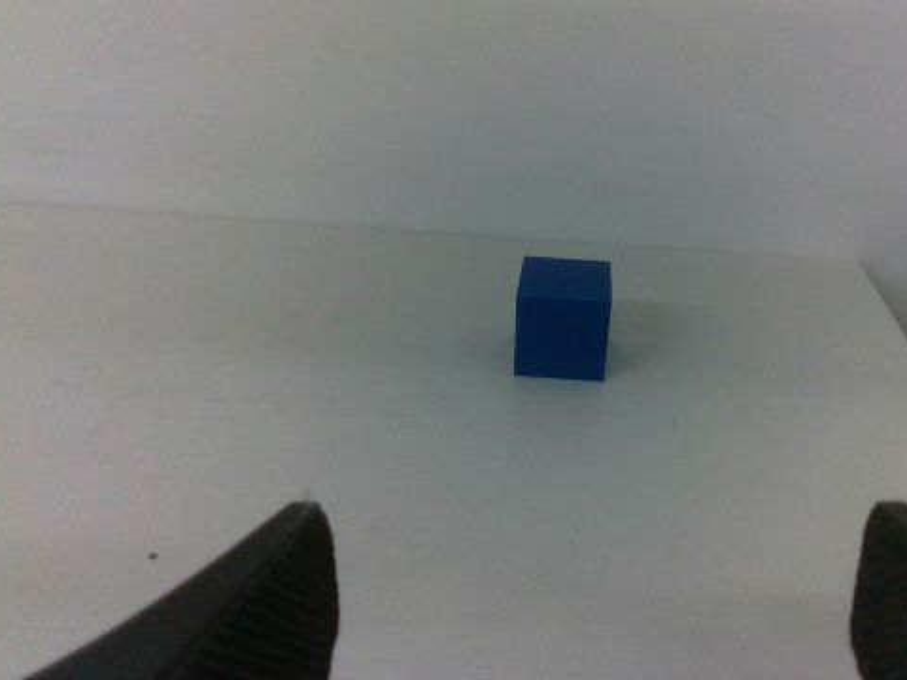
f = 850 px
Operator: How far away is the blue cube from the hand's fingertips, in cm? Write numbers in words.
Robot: thirty-four centimetres
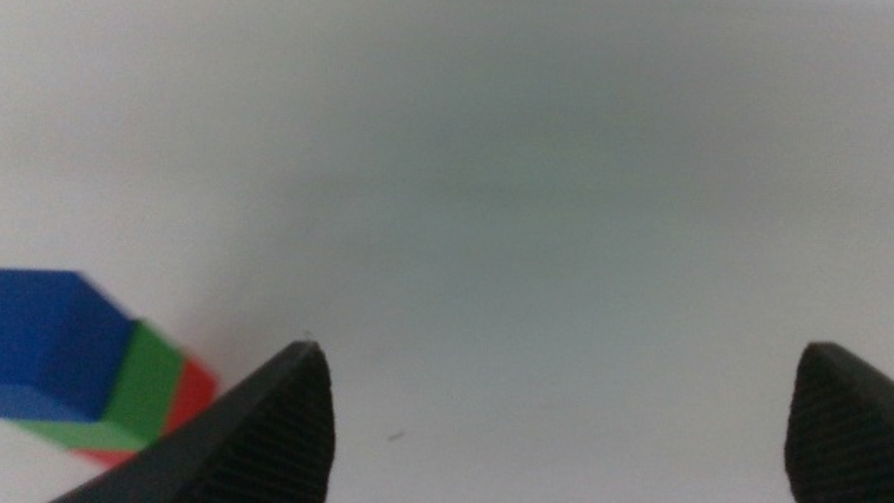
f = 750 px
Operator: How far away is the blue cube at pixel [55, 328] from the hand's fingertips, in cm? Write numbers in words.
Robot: twenty-six centimetres
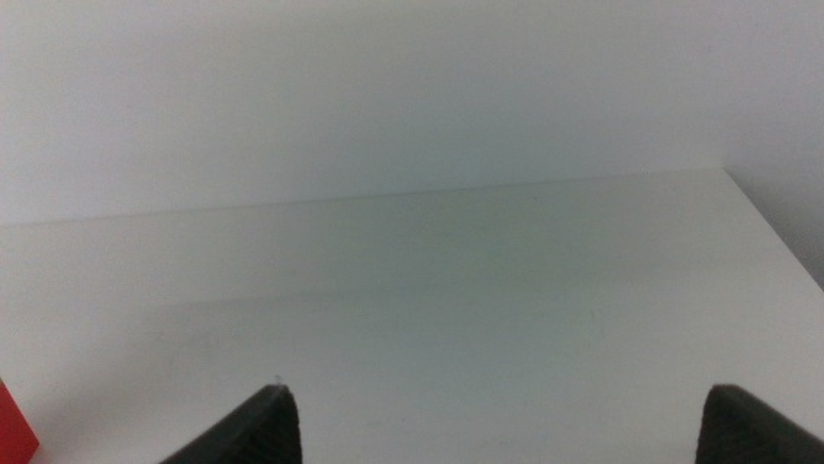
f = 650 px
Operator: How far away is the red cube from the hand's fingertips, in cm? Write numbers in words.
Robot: thirty-six centimetres
